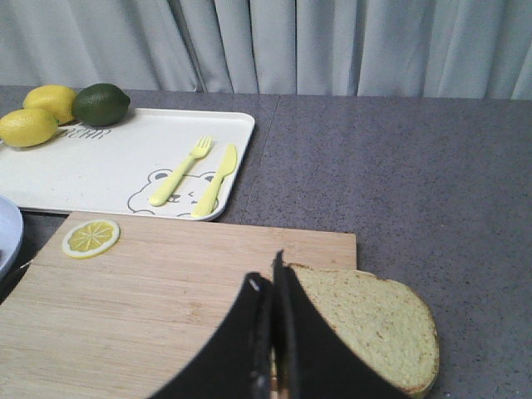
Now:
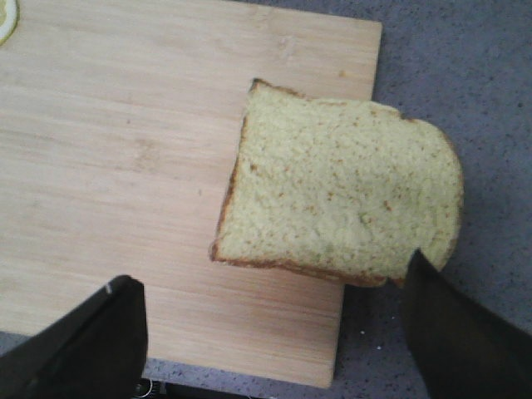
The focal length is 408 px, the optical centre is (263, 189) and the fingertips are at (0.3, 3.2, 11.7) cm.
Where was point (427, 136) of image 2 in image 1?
[398, 289]
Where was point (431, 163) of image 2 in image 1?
[406, 306]
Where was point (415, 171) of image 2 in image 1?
[395, 311]
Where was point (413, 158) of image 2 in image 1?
[391, 303]
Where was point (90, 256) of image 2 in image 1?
[142, 385]
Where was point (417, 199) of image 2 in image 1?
[401, 329]
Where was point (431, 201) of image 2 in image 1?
[411, 331]
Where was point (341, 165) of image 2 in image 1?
[340, 307]
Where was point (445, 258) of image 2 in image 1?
[433, 372]
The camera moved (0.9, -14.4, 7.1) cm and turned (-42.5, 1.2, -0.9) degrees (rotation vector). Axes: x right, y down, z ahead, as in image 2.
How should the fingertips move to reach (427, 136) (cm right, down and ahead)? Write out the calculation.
Match in image 1: (398, 289)
Lens distortion: small
Without the rotation = (398, 289) rotated by (42.5, -1.2, 0.9) degrees = (403, -32)
Shift in y = -32 - 136 = -168 px
Pixels from centre = -32 - 189 = -221 px
Depth = (focal length * move down - pixels from centre * move ahead) / shift = (408 * (-14.4) - (-221) * 7.1) / (-168) = (-5875.2 - (-1569.1)) / (-168) = -4306.1 / (-168) = 25.6 cm
Right of the camera = (x - centre x) * depth / focal length = (427 - 263) * 25.6 / 408 = 10.3 cm
Down from the camera = (y - centre y) * depth / focal length = (136 - 189) * 25.6 / 408 = -3.3 cm
From the fingertips = (right, down, depth) - fingertips = (10.3, -3.3, 25.6) - (0.3, 3.2, 11.7) = (10.0, -6.5, 13.9) cm
Between the fingers? no
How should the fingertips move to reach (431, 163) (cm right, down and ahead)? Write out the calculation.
Match in image 1: (406, 306)
Lens distortion: small
Without the rotation = (406, 306) rotated by (42.5, -1.2, 0.9) degrees = (407, -12)
Shift in y = -12 - 163 = -175 px
Pixels from centre = -12 - 189 = -201 px
Depth = (focal length * move down - pixels from centre * move ahead) / shift = (408 * (-14.4) - (-201) * 7.1) / (-175) = (-5875.2 - (-1427.1)) / (-175) = -4448.1 / (-175) = 25.4 cm
Right of the camera = (x - centre x) * depth / focal length = (431 - 263) * 25.4 / 408 = 10.5 cm
Down from the camera = (y - centre y) * depth / focal length = (163 - 189) * 25.4 / 408 = -1.6 cm
From the fingertips = (right, down, depth) - fingertips = (10.5, -1.6, 25.4) - (0.3, 3.2, 11.7) = (10.2, -4.8, 13.7) cm
Between the fingers? no
